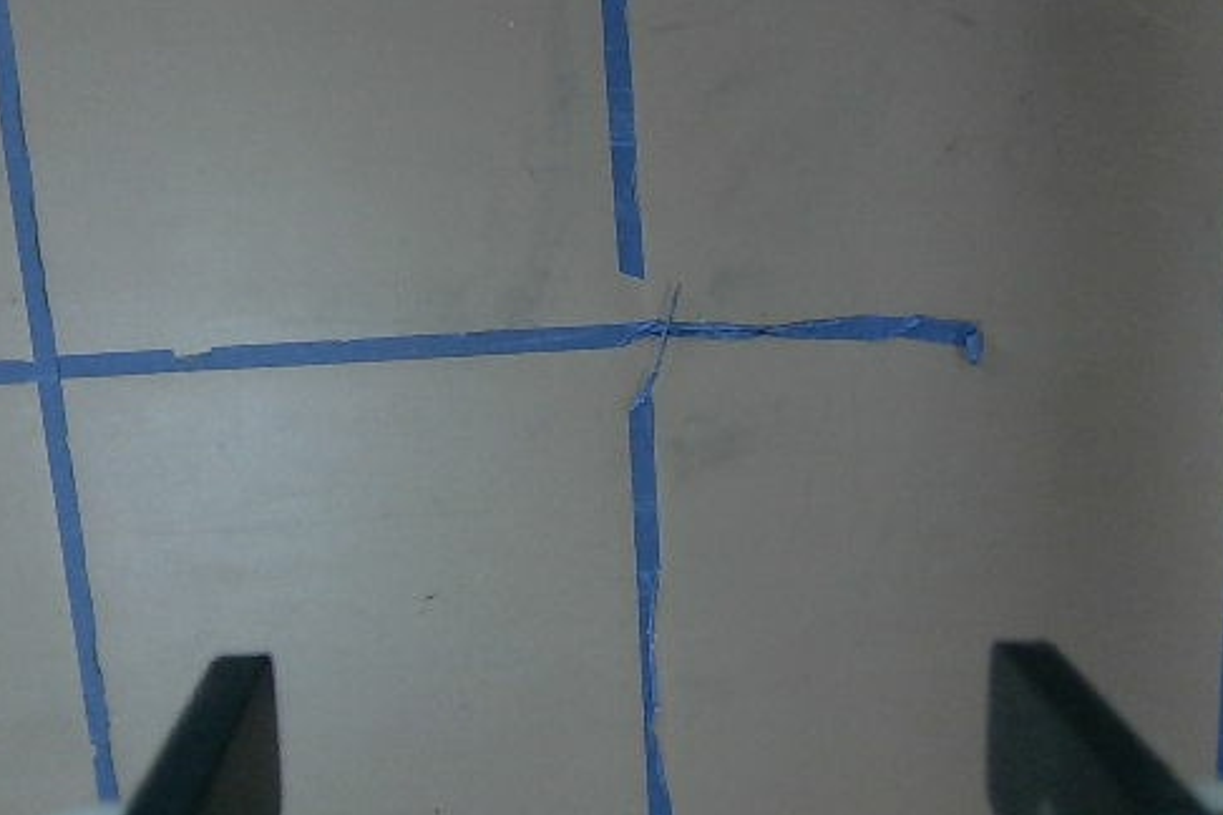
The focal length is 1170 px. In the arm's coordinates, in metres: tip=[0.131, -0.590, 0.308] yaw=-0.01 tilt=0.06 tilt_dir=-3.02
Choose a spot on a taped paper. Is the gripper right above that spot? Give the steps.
Taped paper: at (637, 328)
Spot straight below the gripper: (617, 313)
Offset right in the image ≈ 0.008 m
Offset up in the image ≈ -0.007 m
Image right, in the arm's axes = (cos(yaw), sin(yaw)) = (cos(-0.01), sin(-0.01)) = (1.000, -0.010)
Image up, in the arm's axes = (-sin(yaw), cos(yaw)) = (0.010, 1.000)
Move = offset right · image right + offset up · image up = 0.008 · (1.000, -0.010) + (-0.007) · (0.010, 1.000) = (0.008, -0.007) m
Target = tip + move = (0.131, -0.590) + (0.008, -0.007) = (0.139, -0.597) m
Distance to move = √(0.008² + (-0.007)²) = 0.011 m
Lined up (within 0.02 m)? 0.011 < 0.02, so yes
